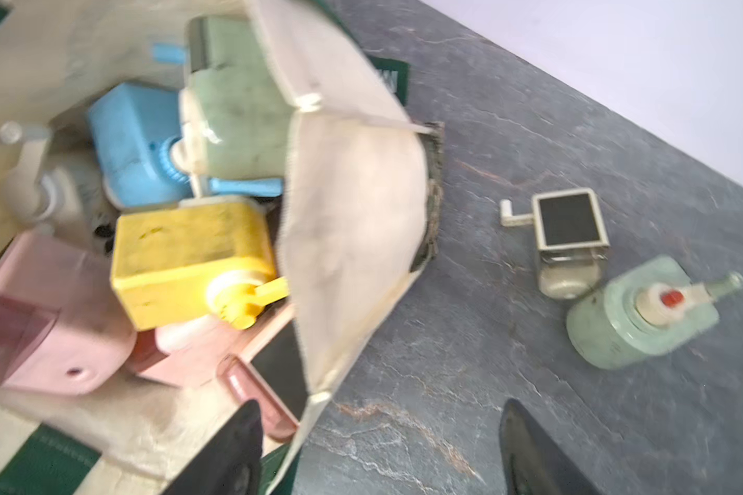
How far do I shift left or right to line up with the pink pencil sharpener seen at 40,330?
A: 186 millimeters right
B: 186 millimeters left
Answer: B: 186 millimeters left
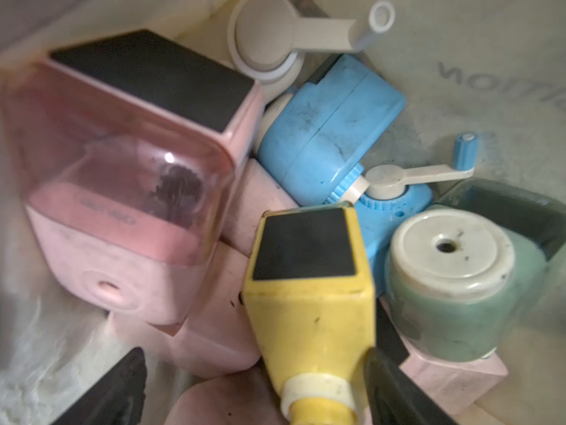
How far do I shift left or right to line up with the pink pencil sharpener seen at 130,120?
A: 31 millimeters right
B: 31 millimeters left
Answer: B: 31 millimeters left
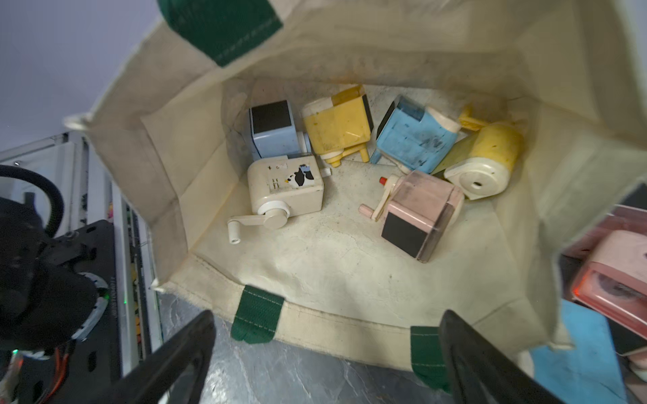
How far do I shift left or right to line up with the blue sharpener seen at 416,138?
A: 102 millimeters left
B: 102 millimeters right
Answer: B: 102 millimeters right
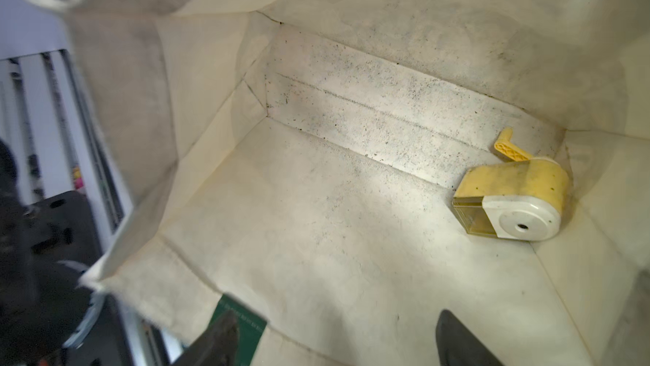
How far do I shift left or right to line up with the yellow sharpener seen at 509,197?
A: 150 millimeters right
B: 150 millimeters left
Answer: A: 150 millimeters right
